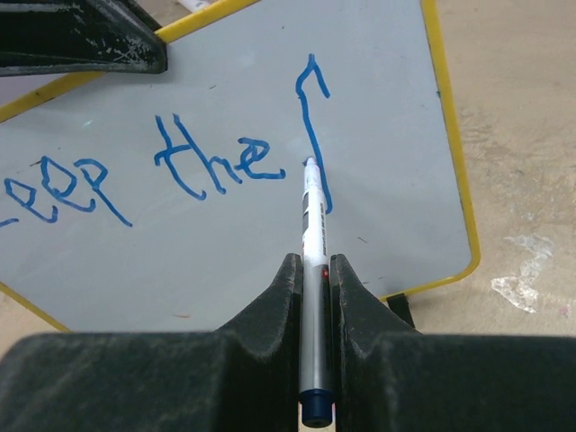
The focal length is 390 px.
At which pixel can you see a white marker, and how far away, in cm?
[314, 234], 15.5 cm

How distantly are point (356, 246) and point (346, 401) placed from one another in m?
0.157

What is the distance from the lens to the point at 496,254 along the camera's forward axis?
27.4cm

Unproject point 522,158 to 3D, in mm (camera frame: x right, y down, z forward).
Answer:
(191, -47, 302)

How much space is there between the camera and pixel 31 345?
0.035m

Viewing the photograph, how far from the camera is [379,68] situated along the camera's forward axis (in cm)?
16.8

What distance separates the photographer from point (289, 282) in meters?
0.113

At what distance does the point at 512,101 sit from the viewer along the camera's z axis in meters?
0.334

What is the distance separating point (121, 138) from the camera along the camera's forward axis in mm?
197

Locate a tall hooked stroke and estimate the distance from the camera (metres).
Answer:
(304,98), 0.178 metres

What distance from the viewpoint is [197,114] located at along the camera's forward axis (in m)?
0.187

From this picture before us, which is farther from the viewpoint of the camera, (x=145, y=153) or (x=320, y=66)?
(x=145, y=153)

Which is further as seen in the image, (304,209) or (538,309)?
(538,309)

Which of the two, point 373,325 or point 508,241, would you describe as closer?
point 373,325

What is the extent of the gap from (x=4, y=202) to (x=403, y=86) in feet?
0.718

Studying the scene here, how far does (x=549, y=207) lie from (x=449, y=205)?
0.126 meters

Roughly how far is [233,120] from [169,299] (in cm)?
14.0

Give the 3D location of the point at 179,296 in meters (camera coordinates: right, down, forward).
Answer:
(-0.071, 0.054, 0.266)

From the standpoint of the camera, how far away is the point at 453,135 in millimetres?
183
